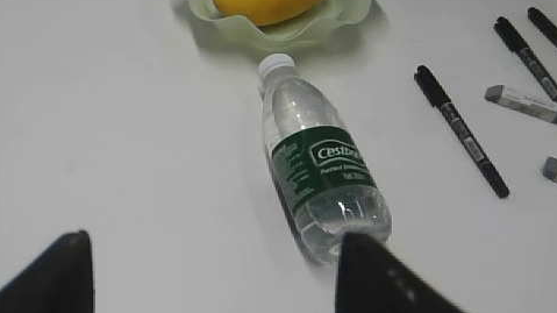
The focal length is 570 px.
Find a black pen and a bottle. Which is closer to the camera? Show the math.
Black pen: pixel (426, 79), depth: about 50.5 cm
Bottle: pixel (333, 198), depth: about 36.8 cm
Depths: 36.8 < 50.5
Closer: bottle
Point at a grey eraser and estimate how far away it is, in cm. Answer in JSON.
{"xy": [493, 93], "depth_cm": 49.7}
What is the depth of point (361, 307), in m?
0.102
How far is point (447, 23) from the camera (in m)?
0.571
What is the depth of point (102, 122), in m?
0.476
